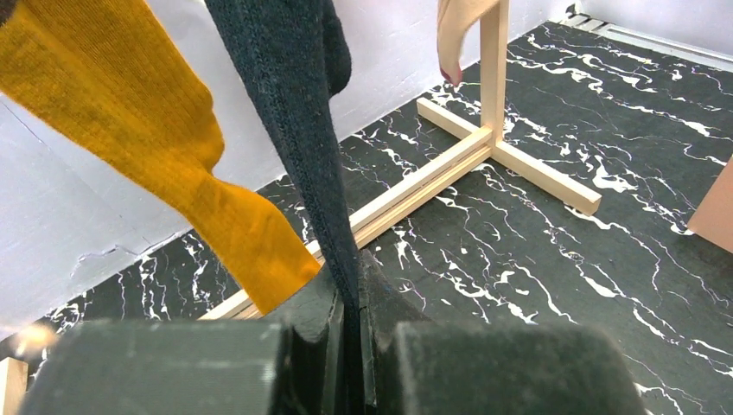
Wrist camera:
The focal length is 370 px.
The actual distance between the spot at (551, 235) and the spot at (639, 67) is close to 0.312 m.
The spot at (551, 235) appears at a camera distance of 0.369 m.
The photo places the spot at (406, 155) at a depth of 0.497 m.
